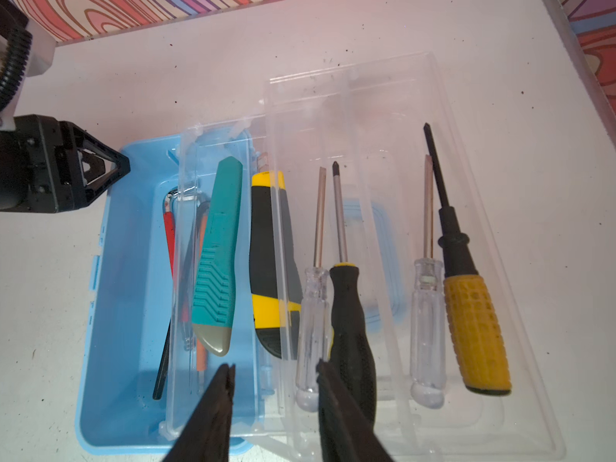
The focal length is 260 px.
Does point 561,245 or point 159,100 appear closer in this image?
point 561,245

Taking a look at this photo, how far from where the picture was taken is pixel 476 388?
141mm

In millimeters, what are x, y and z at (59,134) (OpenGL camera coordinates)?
(-186, 68, -167)

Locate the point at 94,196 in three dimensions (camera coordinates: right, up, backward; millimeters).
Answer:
(-192, 29, -205)

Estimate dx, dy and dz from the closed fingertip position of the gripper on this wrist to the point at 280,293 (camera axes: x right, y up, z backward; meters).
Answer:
(-0.006, 0.007, -0.094)

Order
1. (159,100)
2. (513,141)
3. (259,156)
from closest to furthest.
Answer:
(259,156) → (513,141) → (159,100)

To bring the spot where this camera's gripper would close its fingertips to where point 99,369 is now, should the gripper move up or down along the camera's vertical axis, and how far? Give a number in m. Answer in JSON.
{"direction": "down", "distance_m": 0.065}

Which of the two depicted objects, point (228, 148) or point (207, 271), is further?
point (228, 148)

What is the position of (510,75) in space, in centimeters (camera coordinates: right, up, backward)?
(24.1, 17.7, -35.4)

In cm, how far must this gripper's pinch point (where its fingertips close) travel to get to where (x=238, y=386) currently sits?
15.1

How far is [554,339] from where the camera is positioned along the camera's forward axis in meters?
0.267

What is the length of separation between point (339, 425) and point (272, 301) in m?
0.123

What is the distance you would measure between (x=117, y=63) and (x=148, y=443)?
51.2 cm

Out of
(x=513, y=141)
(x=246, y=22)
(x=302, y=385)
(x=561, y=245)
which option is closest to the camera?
(x=302, y=385)

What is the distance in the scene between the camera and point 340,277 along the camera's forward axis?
6.39 inches

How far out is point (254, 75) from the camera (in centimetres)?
37.2

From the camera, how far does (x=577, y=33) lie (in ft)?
1.415

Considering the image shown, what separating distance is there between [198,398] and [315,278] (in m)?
0.135

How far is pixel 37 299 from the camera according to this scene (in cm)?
27.9

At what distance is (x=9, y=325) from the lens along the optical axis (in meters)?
0.270

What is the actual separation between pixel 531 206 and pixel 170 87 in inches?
19.01

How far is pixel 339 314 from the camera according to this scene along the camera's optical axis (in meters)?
0.154

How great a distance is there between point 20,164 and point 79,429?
19.8cm

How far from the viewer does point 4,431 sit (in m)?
0.239

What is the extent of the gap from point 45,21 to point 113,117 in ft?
0.900

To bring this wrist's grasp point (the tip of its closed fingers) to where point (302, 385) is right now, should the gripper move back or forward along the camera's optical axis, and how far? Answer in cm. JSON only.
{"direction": "forward", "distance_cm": 5.4}

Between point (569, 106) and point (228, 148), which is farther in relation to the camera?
point (569, 106)
